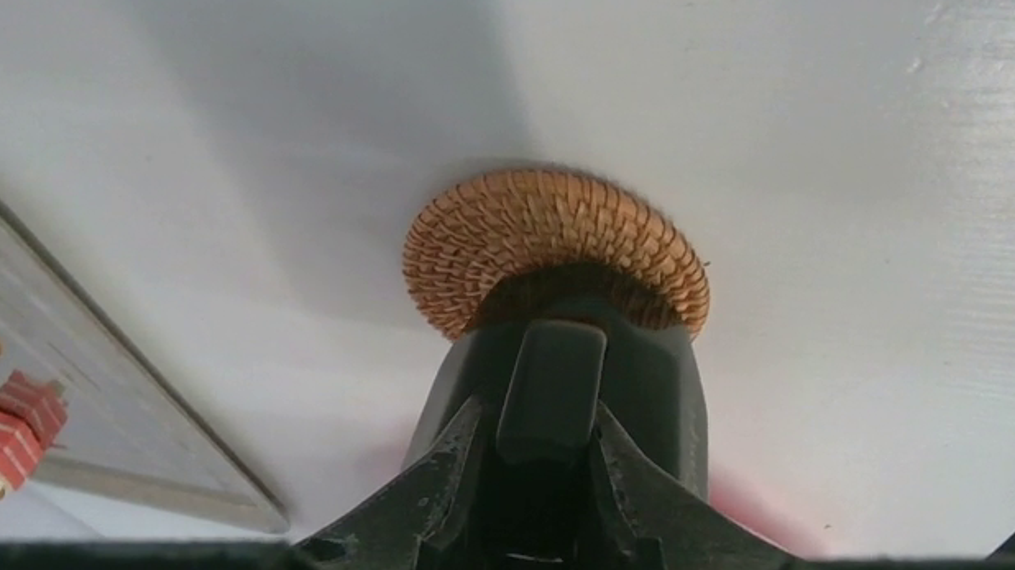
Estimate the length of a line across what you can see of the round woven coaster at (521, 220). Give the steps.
Real span: about 9.0 cm
Opposite edges: (404, 255), (693, 251)
Span in pixels = sqrt((693 - 404)^2 + (255 - 251)^2) = 289 px
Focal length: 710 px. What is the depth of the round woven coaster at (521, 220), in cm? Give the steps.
Distance = focal length * real span / span in pixels = 710 * 9.0 / 289 = 22.1 cm
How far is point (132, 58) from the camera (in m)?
0.196
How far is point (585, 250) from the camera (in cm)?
20.3
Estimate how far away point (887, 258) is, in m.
0.189
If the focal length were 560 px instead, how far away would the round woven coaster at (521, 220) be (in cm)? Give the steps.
Distance = focal length * real span / span in pixels = 560 * 9.0 / 289 = 17.4 cm
